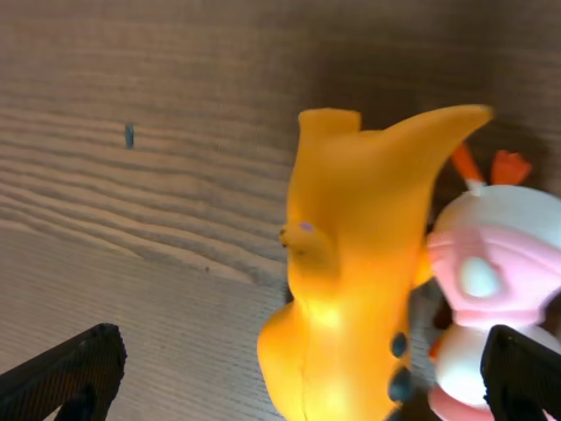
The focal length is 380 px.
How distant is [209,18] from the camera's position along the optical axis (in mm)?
222

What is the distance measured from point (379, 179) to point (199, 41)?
0.149 meters

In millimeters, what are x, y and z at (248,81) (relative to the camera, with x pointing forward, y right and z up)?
(216, -18, 73)

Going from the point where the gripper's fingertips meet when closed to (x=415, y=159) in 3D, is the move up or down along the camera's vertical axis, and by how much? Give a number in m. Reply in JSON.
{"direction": "up", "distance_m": 0.053}

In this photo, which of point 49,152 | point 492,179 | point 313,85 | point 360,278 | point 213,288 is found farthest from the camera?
point 49,152

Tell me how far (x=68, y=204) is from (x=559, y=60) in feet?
0.956

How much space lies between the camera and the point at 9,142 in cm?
26.7

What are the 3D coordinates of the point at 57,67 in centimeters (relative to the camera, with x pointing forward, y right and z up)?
(25.4, -14.6, 9.4)

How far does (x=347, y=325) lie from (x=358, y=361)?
0.014 metres

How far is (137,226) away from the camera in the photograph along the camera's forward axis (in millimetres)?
240

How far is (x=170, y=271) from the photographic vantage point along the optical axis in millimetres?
235

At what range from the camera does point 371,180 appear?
13.7 cm

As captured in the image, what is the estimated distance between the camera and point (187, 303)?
0.232m

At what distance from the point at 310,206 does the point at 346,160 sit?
22mm

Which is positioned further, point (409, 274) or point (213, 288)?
point (213, 288)

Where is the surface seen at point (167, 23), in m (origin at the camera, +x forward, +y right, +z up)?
(0.230, -0.067, 0.112)

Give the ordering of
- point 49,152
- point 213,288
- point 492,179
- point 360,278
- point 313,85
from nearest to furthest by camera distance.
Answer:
point 360,278 → point 492,179 → point 313,85 → point 213,288 → point 49,152

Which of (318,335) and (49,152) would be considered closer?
(318,335)

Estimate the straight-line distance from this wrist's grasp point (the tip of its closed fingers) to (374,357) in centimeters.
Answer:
6.1

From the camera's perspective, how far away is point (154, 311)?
239 millimetres

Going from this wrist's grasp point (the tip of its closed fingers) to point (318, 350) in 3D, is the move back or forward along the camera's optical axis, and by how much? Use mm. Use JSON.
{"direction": "forward", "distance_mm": 51}

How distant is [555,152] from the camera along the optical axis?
174 mm

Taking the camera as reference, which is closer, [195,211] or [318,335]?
[318,335]

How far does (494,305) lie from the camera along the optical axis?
13.8cm

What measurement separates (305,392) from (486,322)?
0.251 feet

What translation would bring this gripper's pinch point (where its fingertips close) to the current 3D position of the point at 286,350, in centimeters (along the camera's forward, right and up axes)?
(6.2, 0.0, -2.4)

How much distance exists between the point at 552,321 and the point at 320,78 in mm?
168
